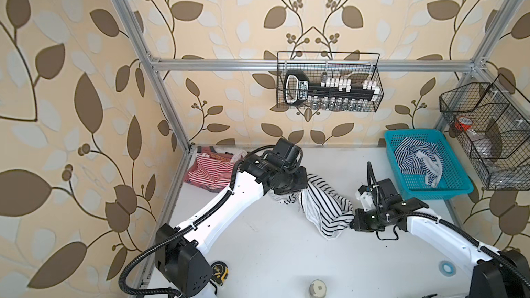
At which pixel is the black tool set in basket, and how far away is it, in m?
(326, 92), 0.851 m
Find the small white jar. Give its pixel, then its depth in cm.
(318, 288), 72.2 cm
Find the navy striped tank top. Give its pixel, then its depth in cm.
(413, 156), 113.8 cm
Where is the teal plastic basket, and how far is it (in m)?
(427, 166), 1.094 m
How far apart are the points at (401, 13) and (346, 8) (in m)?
0.177
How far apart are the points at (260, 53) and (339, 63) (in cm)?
28.8
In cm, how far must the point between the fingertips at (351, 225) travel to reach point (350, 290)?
20.7
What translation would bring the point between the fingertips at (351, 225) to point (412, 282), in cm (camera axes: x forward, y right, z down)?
3.9, 23.0, 21.3
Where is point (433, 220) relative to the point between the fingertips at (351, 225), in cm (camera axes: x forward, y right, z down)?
-30.6, 10.9, -7.5
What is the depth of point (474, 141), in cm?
71.6
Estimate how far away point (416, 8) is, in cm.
80.2
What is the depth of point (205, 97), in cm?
106.6
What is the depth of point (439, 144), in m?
1.127
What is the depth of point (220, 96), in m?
1.051
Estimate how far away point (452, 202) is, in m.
1.093
